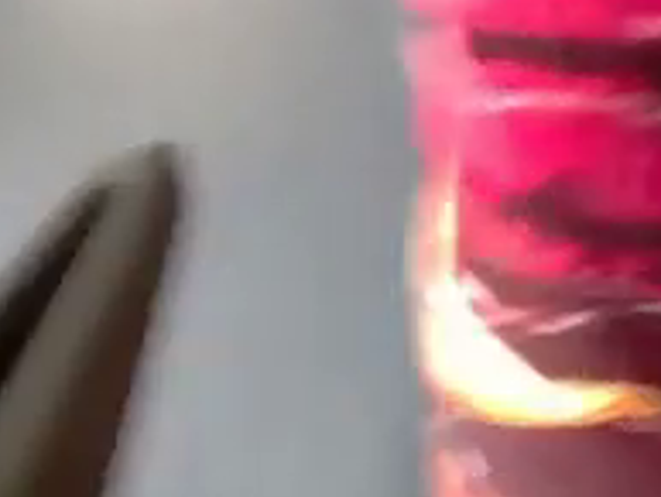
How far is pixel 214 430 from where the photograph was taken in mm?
190

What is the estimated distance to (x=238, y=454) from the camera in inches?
7.34

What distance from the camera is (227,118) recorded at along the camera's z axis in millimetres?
227

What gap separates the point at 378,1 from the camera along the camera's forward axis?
0.787 feet

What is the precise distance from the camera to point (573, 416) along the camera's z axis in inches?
3.23

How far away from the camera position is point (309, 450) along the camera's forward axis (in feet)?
0.605

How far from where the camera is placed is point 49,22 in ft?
0.823

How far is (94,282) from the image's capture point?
103 mm

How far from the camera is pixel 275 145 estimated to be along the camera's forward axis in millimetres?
221

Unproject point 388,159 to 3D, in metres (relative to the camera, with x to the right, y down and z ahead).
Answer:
(0.012, -0.017, 0.214)
